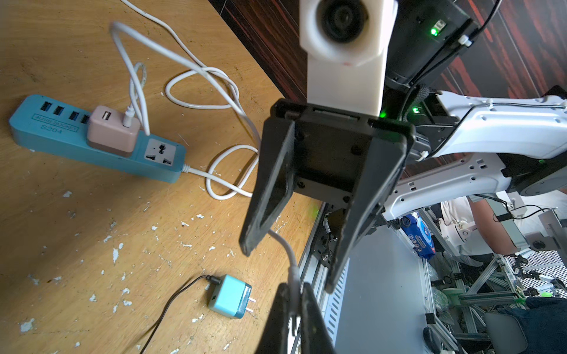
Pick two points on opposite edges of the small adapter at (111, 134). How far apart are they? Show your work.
Physical size ≈ 4.7 cm
Edge pixels: (106, 151), (118, 112)
Size in pixels = √((118 - 106)² + (151 - 112)²) = 41 px
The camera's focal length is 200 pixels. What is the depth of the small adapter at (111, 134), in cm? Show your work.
Depth = focal length · physical size / size in pixels = 200 · 4.7 / 41 = 22.9 cm
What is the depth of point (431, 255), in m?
0.84
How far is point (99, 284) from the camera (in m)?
0.21
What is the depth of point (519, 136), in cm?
25.2
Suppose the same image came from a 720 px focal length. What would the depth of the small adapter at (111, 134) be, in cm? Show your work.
Depth = focal length · physical size / size in pixels = 720 · 4.7 / 41 = 82.5 cm
